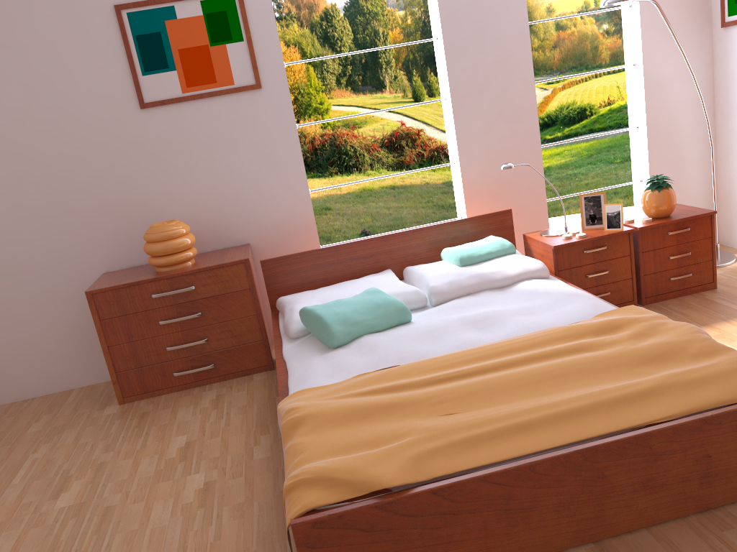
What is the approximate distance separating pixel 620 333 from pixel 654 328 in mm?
116

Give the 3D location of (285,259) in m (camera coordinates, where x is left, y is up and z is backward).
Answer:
(0.45, 0.09, -3.43)

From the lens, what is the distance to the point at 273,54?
342 cm

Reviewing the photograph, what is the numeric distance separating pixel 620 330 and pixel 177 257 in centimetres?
213

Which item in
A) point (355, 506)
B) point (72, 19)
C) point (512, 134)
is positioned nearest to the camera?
point (355, 506)

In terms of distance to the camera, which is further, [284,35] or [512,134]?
[284,35]

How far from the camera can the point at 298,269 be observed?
3.45 metres

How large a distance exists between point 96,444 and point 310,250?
1402 millimetres

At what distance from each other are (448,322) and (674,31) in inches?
86.6

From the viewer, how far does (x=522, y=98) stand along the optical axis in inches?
146

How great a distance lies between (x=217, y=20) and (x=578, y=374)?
2.55 m

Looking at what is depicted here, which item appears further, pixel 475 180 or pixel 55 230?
pixel 475 180

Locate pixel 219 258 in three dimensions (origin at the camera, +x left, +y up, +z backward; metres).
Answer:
(0.78, 0.09, -3.36)

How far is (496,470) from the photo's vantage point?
1.66m

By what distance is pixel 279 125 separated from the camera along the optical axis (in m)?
3.51

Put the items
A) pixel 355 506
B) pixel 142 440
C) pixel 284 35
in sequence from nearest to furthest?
pixel 355 506
pixel 142 440
pixel 284 35

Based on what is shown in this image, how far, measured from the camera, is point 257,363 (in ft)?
11.1

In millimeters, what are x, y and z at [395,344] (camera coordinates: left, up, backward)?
(-109, -277, -2571)

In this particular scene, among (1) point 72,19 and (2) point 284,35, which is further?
(2) point 284,35

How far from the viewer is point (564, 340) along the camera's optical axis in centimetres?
227

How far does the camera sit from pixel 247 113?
3.46 metres

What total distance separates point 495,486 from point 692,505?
0.60 meters

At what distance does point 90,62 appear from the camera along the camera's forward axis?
3.27 meters
